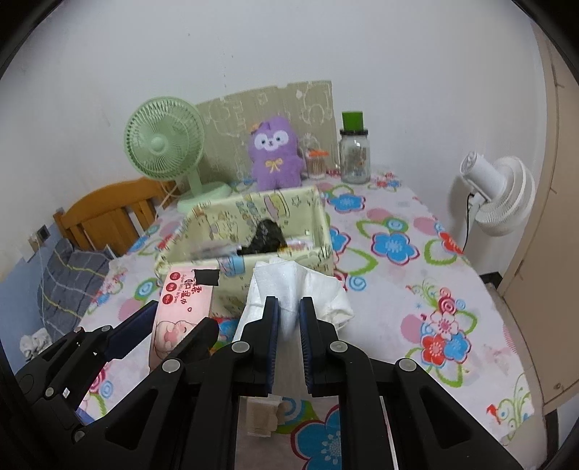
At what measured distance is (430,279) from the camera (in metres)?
0.263

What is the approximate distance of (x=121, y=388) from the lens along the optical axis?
18.6cm

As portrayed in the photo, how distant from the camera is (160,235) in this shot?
0.490 m

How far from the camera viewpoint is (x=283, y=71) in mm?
480

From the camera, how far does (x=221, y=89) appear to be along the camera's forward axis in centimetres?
51.3

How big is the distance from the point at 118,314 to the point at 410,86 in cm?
91.1

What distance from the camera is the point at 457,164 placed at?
1.925 feet

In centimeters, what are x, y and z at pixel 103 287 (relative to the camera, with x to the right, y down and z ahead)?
(-40.1, 8.7, 35.6)

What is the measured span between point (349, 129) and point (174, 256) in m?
0.461

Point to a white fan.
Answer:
[503,195]

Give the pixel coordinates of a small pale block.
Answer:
(262, 416)

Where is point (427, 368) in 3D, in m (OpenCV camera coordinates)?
(0.145, 0.125, 0.172)

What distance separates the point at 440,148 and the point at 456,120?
129mm

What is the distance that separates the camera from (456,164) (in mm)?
590

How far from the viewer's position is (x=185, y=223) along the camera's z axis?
29.1cm

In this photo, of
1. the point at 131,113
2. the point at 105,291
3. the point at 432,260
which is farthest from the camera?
the point at 131,113

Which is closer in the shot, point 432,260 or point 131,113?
point 432,260

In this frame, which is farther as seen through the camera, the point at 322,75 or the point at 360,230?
the point at 322,75

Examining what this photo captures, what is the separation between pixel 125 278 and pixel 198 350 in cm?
39.7
